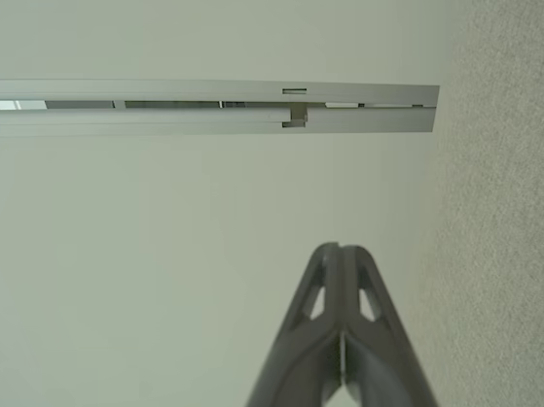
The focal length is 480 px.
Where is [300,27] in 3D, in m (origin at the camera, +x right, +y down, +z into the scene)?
(0.040, -0.240, 0.668)

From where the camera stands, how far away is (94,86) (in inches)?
28.31

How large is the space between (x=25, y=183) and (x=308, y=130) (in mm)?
447

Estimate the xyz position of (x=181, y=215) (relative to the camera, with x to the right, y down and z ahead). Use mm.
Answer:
(-146, 21, 815)

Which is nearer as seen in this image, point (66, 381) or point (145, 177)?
point (145, 177)

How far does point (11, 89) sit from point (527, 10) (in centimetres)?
70.2

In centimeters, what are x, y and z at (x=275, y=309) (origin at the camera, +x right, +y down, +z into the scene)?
(1.0, 20.2, 90.5)

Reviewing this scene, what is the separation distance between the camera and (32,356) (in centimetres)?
97.1

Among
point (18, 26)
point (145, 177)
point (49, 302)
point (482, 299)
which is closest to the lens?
point (482, 299)

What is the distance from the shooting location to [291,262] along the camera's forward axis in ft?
2.826

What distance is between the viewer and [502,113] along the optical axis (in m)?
0.255

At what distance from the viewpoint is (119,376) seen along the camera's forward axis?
0.995 metres

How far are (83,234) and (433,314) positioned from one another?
63.6 cm

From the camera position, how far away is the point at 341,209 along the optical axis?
0.804m

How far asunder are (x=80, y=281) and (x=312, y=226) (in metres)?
0.421

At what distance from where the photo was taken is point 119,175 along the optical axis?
0.784 metres

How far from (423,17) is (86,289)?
71.7 cm

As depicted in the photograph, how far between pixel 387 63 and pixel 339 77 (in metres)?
0.072

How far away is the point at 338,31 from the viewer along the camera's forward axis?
667 millimetres

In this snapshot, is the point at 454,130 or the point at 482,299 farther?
the point at 454,130

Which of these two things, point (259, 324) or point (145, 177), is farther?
point (259, 324)

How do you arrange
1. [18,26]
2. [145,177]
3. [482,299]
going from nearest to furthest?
[482,299] < [18,26] < [145,177]

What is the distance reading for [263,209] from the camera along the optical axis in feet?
2.651
